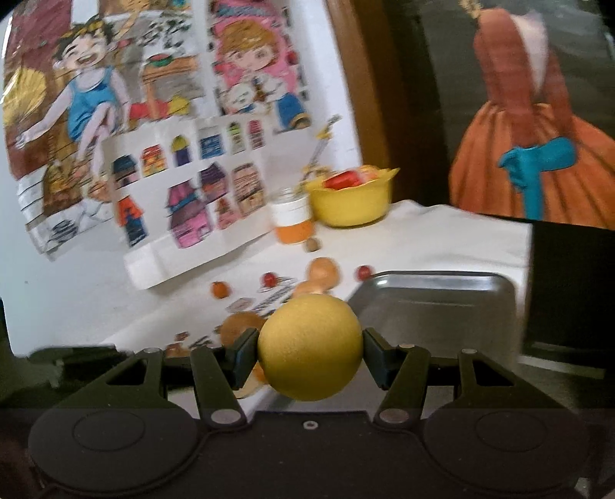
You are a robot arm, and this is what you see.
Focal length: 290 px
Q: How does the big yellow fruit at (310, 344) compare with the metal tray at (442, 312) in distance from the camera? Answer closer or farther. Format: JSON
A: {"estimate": "closer"}
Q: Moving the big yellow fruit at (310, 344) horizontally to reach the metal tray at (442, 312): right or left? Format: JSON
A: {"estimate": "right"}
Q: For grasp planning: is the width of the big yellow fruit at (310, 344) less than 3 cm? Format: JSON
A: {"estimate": false}
